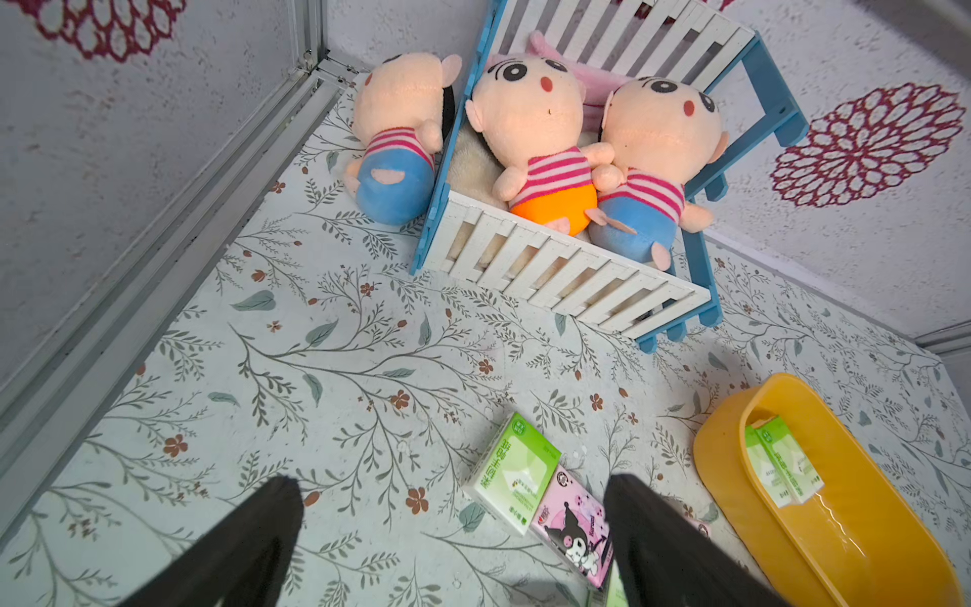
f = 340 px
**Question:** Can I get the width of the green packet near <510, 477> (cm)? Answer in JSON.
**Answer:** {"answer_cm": 5.7}

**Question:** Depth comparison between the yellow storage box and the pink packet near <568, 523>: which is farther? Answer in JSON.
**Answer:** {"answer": "yellow storage box"}

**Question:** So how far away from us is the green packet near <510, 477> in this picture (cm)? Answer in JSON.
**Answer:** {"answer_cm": 27.3}

